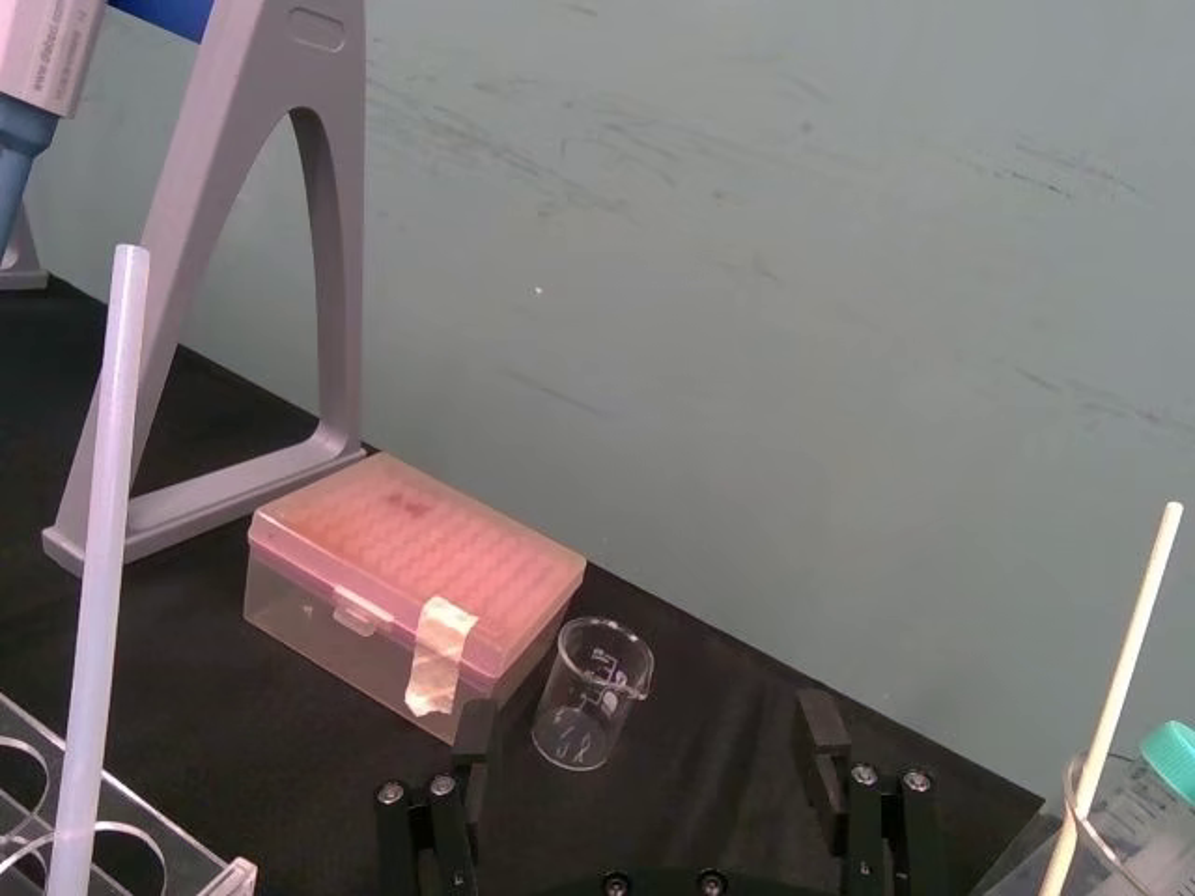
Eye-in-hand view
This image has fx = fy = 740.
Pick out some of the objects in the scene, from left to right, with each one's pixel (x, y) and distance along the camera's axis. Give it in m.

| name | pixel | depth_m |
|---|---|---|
| grey pipette stand | [21, 269] | 0.486 |
| white plastic tube | [118, 379] | 0.153 |
| grey pipette stand | [258, 64] | 0.258 |
| pink pipette tip box | [344, 568] | 0.276 |
| clear glass beaker | [602, 669] | 0.304 |

